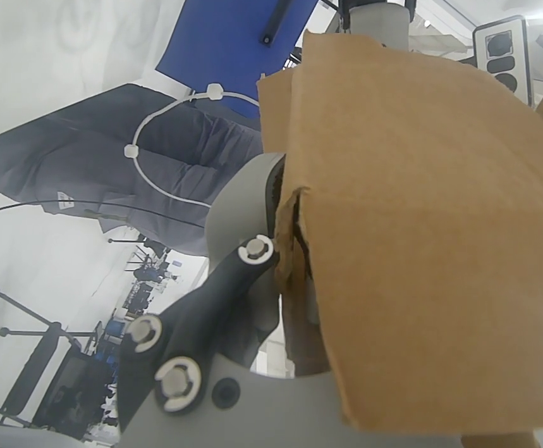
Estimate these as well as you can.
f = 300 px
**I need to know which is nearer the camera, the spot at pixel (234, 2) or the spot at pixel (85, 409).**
The spot at pixel (234, 2), by the look of it.

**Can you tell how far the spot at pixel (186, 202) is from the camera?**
76.4 centimeters.

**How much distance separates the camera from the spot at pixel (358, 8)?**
I'd estimate 17.0 centimeters.

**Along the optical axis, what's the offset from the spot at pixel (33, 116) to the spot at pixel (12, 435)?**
Close to 12.8 centimeters.

